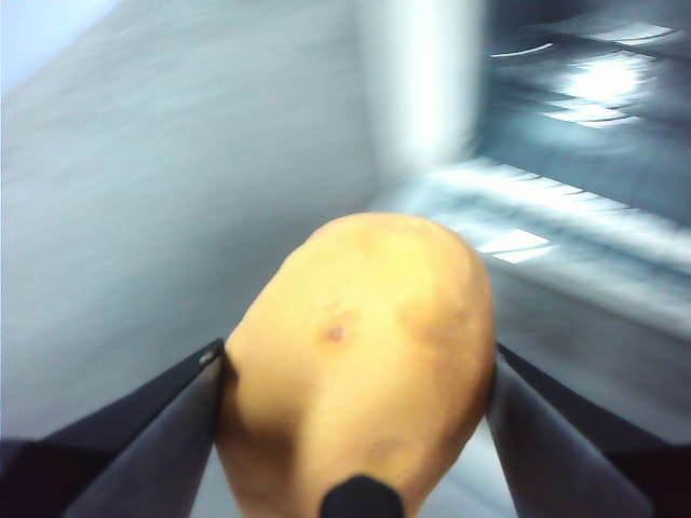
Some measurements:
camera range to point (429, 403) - 0.09 m
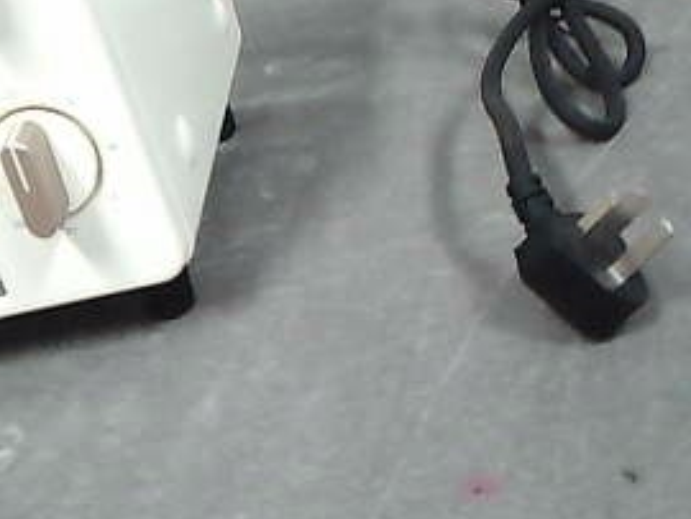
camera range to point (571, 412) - 0.32 m
